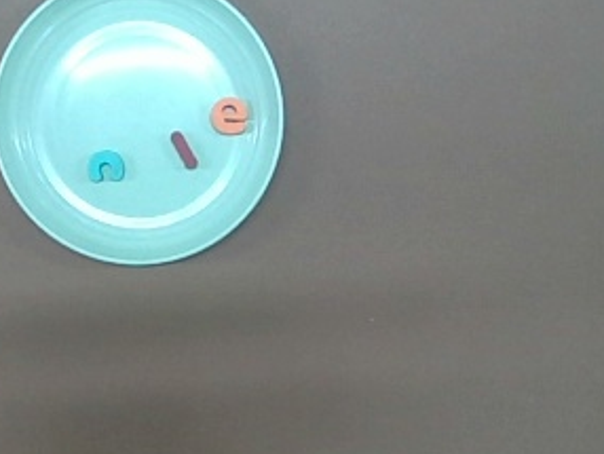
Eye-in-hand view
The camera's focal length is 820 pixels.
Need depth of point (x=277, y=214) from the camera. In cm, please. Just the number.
59
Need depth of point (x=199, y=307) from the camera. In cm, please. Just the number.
59
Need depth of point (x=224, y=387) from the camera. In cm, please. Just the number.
60
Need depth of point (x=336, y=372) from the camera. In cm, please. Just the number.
61
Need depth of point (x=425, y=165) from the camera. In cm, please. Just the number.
60
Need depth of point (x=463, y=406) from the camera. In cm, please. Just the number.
63
